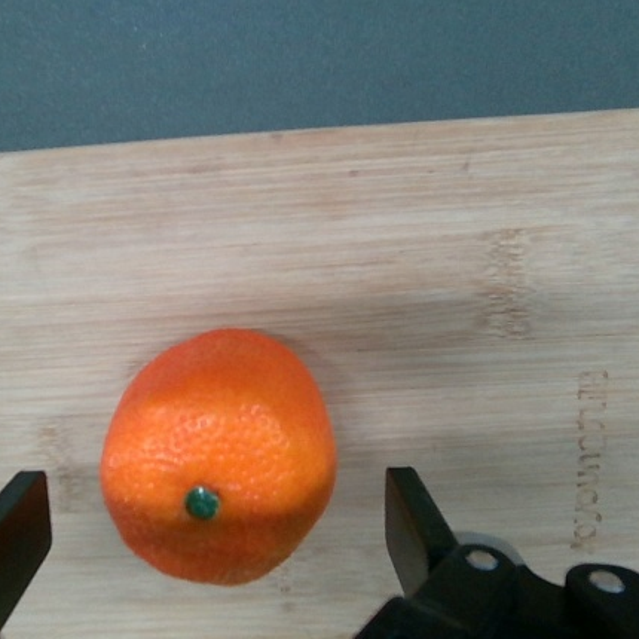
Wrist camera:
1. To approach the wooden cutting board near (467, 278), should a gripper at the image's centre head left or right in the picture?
Right
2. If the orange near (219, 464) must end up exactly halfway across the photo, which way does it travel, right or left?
Right
